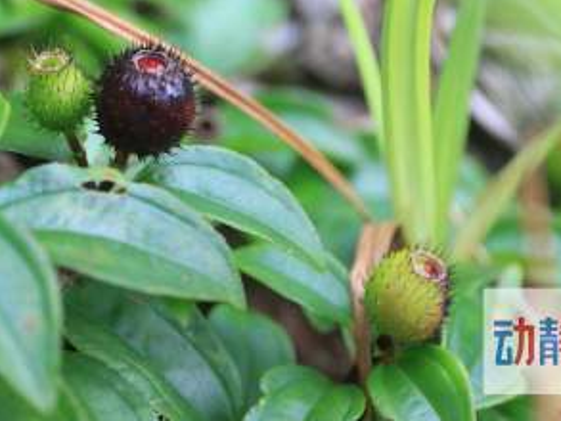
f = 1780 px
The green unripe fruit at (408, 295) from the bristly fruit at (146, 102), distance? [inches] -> 1.3 inches
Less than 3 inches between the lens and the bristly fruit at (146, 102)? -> no
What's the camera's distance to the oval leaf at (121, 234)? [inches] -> 6.6 inches
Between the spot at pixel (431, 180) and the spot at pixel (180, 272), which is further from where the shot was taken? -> the spot at pixel (431, 180)
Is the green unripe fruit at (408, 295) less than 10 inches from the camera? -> yes
